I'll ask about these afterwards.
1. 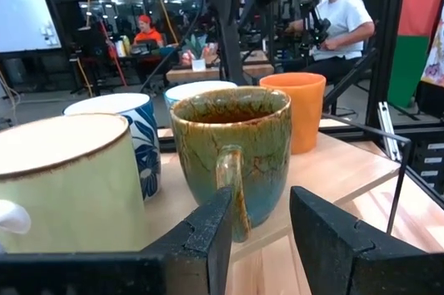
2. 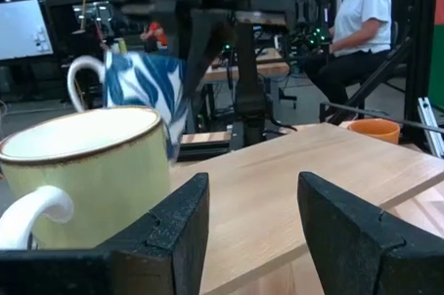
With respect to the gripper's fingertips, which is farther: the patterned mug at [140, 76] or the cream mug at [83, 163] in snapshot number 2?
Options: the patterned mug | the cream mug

the patterned mug

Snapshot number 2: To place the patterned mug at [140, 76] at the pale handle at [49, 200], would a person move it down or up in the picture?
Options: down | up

down

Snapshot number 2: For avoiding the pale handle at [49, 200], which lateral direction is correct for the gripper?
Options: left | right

right

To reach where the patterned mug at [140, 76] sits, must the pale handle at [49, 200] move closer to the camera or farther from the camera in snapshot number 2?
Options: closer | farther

farther

